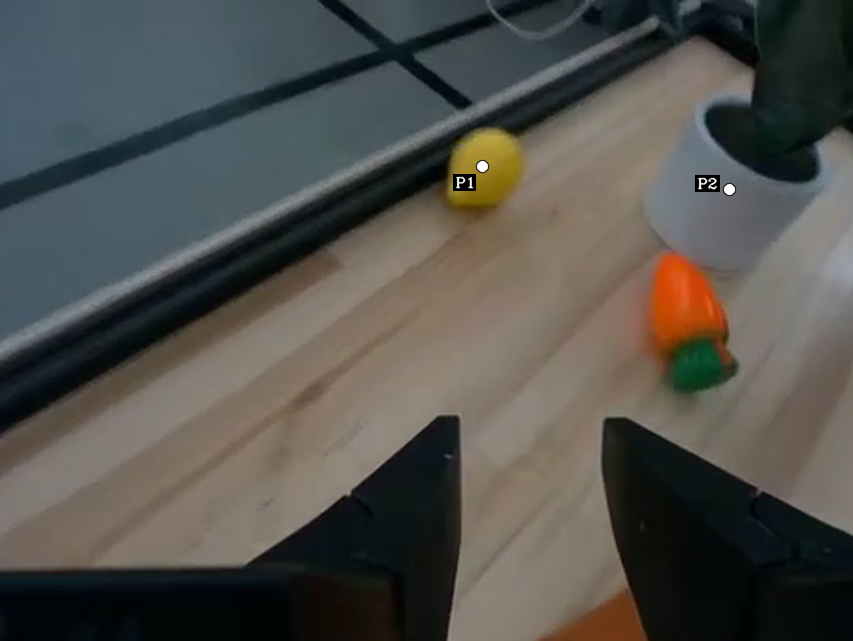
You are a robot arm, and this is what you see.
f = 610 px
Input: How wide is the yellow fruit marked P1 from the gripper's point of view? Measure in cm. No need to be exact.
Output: 5
